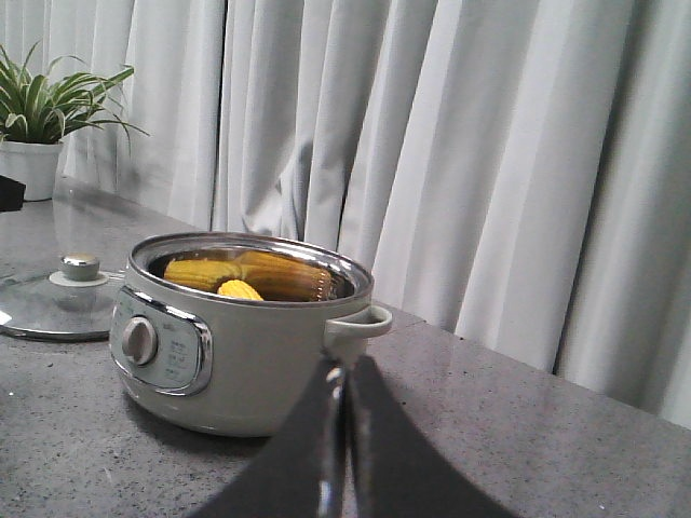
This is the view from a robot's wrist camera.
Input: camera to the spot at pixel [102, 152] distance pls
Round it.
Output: Looks like 146 centimeters.
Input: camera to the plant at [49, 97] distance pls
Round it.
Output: Looks like 114 centimeters.
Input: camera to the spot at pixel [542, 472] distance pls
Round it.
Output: Looks like 49 centimeters.
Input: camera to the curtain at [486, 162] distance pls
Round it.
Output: Looks like 79 centimeters.
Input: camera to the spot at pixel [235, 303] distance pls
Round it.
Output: Looks like 41 centimeters.
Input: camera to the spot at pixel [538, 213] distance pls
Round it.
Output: Looks like 70 centimeters.
